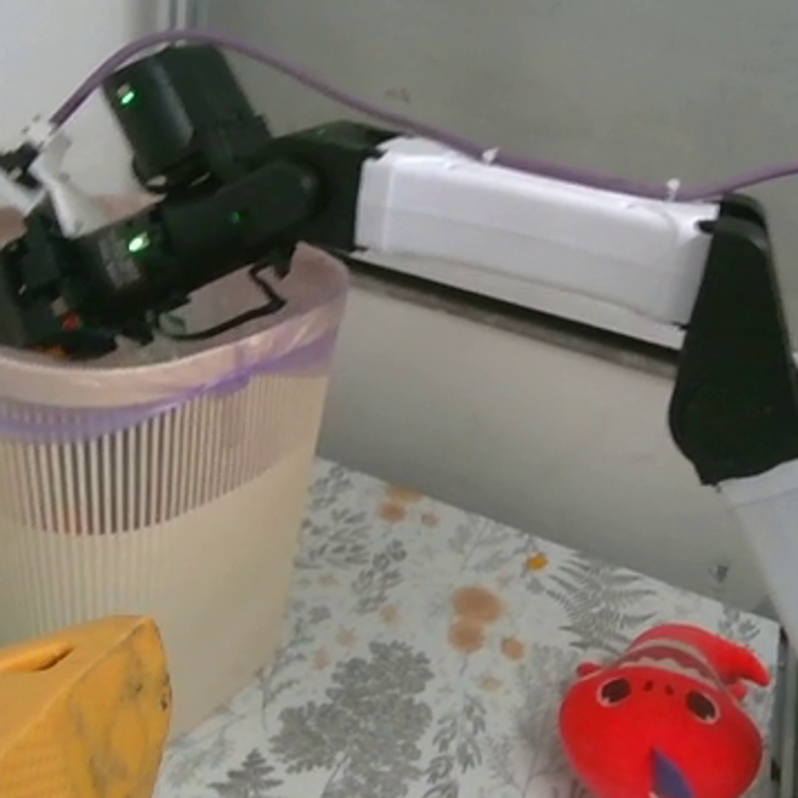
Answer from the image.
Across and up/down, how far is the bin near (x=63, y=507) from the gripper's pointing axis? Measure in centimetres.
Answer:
22.1 cm left, 20.8 cm down
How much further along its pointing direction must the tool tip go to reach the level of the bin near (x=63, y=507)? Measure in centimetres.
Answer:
Approximately 30.0 cm
